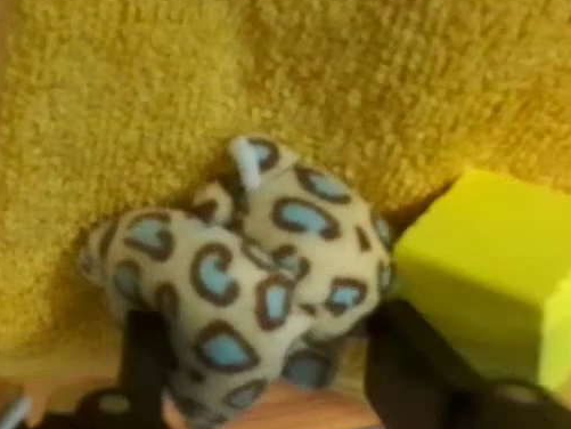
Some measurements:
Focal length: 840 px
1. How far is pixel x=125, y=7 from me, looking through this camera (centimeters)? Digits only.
14.5
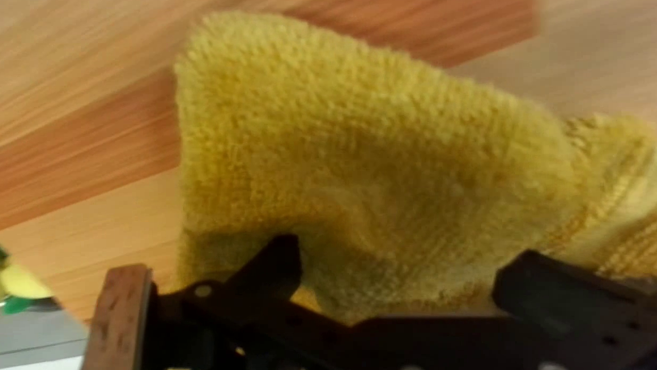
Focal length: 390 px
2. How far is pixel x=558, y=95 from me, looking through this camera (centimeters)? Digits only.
10.9
